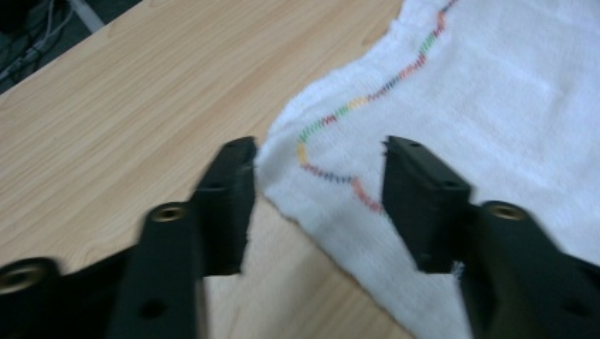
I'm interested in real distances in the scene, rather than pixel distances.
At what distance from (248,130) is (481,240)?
5.25 inches

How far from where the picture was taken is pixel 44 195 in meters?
0.17

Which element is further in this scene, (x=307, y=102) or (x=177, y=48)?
(x=177, y=48)

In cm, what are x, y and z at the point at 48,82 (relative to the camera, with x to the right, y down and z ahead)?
(-18.3, -6.3, 22.2)

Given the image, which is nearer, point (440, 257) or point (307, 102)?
point (440, 257)

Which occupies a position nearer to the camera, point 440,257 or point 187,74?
point 440,257

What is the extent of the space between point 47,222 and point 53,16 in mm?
1788

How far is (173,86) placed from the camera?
20.1cm

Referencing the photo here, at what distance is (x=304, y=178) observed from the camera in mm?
155

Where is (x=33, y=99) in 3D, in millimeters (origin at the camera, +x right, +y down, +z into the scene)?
(-188, -49, 216)

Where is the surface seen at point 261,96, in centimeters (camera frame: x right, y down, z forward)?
(-2.3, -4.4, 18.5)

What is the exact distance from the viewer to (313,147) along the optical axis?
0.535ft

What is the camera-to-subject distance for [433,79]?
0.17 meters

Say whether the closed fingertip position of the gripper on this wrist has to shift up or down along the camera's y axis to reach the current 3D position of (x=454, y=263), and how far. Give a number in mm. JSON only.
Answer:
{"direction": "down", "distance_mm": 18}

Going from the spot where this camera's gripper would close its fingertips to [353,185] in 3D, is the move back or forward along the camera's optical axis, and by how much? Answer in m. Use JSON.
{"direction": "forward", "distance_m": 0.037}

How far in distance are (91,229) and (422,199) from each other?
16.5 cm

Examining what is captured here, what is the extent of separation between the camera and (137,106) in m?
0.20

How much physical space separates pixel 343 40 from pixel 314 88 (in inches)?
1.67

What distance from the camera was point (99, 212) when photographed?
0.17 metres

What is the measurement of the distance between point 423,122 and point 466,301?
10.7cm

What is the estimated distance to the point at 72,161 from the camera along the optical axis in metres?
0.18

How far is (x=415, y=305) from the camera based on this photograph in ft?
0.40

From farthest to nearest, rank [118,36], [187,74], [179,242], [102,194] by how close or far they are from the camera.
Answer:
1. [118,36]
2. [187,74]
3. [102,194]
4. [179,242]

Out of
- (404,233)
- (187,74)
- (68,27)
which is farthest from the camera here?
(68,27)

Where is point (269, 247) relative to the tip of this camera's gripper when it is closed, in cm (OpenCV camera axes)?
(-2.4, 3.0, 2.9)

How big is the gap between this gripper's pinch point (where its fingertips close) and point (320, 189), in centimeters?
3.9

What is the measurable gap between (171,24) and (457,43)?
201 millimetres
